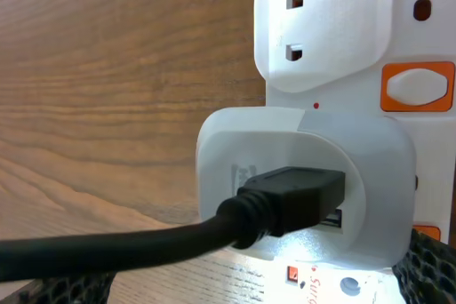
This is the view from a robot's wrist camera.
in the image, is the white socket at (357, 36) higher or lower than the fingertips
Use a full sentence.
The white socket at (357, 36) is higher in the image.
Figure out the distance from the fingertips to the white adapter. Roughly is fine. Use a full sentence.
The Euclidean distance from the gripper fingertips to the white adapter is 4 centimeters.
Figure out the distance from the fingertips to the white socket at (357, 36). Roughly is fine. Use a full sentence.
The Euclidean distance from the gripper fingertips to the white socket is 8 centimeters.
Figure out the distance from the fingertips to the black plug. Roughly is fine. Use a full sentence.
The Euclidean distance from the gripper fingertips to the black plug is 5 centimeters.
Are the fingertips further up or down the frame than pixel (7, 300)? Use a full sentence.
The fingertips are further up in the frame.
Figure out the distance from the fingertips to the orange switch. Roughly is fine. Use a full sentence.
The Euclidean distance from the gripper fingertips to the orange switch is 8 centimeters.
